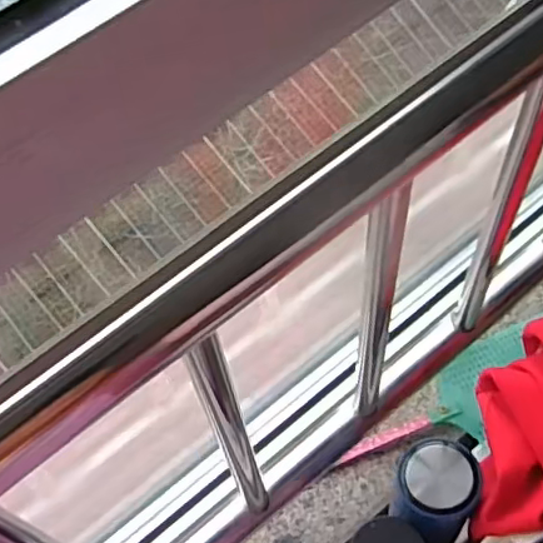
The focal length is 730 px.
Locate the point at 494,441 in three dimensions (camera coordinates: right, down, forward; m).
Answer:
(0.170, 0.130, 0.535)

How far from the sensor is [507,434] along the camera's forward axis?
533mm

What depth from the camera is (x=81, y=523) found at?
0.722 meters

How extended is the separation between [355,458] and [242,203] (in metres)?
0.488

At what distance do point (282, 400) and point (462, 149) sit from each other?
31.2cm

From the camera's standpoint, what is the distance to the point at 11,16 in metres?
0.254

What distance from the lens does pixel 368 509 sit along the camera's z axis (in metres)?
0.719

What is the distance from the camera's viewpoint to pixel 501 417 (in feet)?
1.798

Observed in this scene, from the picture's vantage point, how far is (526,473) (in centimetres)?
51.0

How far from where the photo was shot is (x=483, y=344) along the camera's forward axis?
79.8 cm

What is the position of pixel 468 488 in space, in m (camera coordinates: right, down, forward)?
(0.145, 0.160, 0.511)

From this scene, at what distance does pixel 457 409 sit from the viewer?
0.758m

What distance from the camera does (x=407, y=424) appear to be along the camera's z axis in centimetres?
75.7

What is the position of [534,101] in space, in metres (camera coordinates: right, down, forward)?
(0.159, -0.099, 0.452)

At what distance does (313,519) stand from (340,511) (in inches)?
1.18
